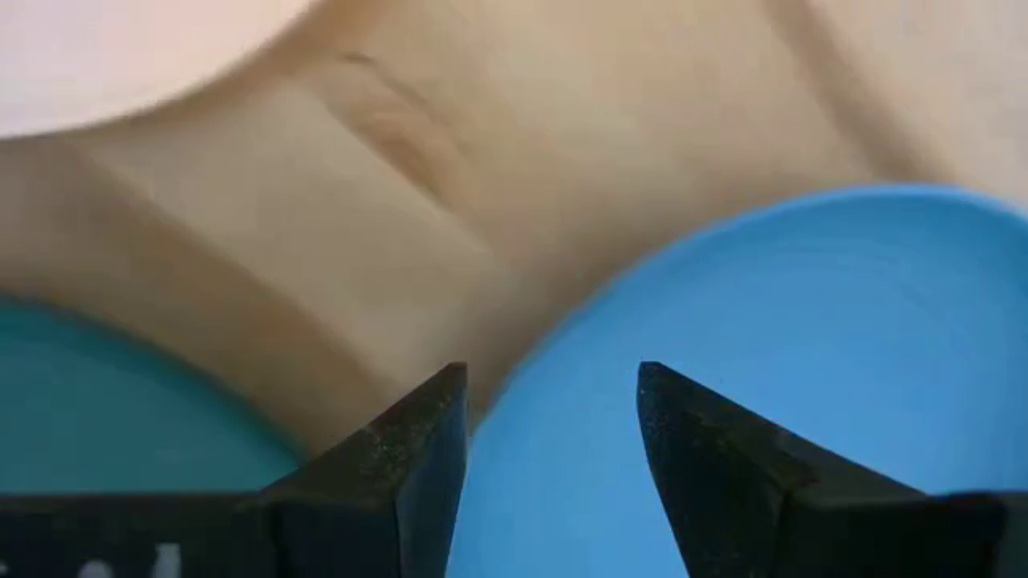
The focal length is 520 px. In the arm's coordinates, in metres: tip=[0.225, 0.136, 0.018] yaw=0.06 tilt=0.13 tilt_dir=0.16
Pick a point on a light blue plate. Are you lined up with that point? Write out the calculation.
Light blue plate: at (837, 307)
Where the gripper would land: (536, 320)
Offset right in the picture ≈ 0.087 m
Offset up in the picture ≈ 0.000 m
Picture right, in the arm's axes = (cos(yaw), sin(yaw)) = (cos(0.06), sin(0.06)) = (0.998, 0.060)
Picture up, in the arm's axes = (-sin(yaw), cos(yaw)) = (-0.060, 0.998)
Move = offset right × picture right + offset up × picture up = 0.087 × (0.998, 0.060) + 0.000 × (-0.060, 0.998) = (0.087, 0.005) m
Target = tip + move = (0.225, 0.136) + (0.087, 0.005) = (0.312, 0.141) m
Length of the move = √(0.087² + 0.005²) = 0.087 m
Lined up (within 0.02 m)? 0.087 ≥ 0.02, so no
